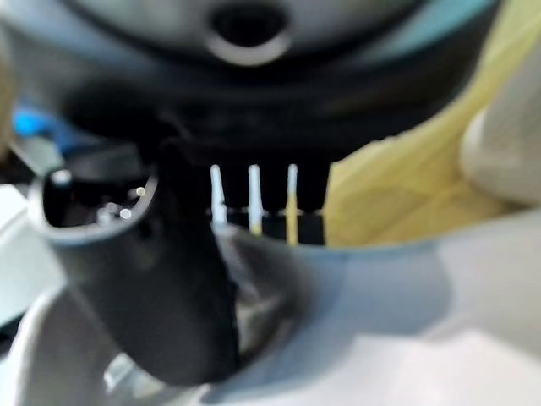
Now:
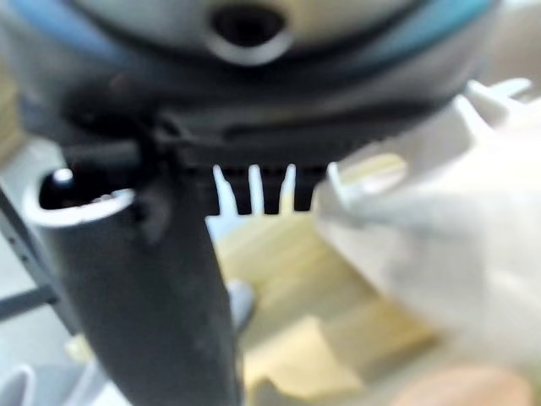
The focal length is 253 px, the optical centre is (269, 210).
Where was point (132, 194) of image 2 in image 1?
moved
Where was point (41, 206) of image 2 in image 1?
on the gripper
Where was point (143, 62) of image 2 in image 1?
on the gripper
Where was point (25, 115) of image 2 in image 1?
moved
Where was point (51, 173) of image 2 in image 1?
on the gripper
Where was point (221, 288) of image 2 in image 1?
on the gripper
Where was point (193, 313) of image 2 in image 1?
on the gripper
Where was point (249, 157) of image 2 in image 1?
on the gripper
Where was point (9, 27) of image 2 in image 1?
on the gripper
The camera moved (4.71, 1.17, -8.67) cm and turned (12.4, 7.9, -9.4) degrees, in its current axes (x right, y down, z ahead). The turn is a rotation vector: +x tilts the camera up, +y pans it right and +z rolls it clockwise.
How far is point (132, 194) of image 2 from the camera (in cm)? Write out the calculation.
Same point in image 1: it moved, so can't triangulate
Estimated depth: about 5.5 cm
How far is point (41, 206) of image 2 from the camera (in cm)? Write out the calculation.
Same point in image 1: it moves with the camera, so can't triangulate
Estimated depth: about 5.6 cm
